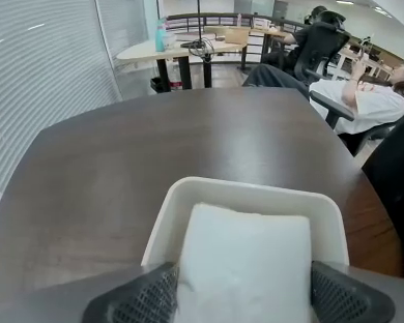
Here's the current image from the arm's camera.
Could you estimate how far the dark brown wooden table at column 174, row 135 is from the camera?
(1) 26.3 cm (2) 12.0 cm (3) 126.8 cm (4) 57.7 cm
1
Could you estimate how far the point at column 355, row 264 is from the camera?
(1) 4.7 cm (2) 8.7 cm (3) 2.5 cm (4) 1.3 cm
2
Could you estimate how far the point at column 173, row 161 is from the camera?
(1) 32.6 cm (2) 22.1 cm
2
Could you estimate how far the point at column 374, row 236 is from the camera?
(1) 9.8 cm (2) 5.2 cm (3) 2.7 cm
1
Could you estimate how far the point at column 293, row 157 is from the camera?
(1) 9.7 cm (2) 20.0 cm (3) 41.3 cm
2
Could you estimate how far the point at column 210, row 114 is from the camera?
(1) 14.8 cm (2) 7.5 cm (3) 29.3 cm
3
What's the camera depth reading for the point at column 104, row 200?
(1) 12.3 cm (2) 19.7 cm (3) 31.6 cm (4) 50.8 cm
2
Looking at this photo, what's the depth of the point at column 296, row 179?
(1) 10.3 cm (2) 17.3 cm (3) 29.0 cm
2
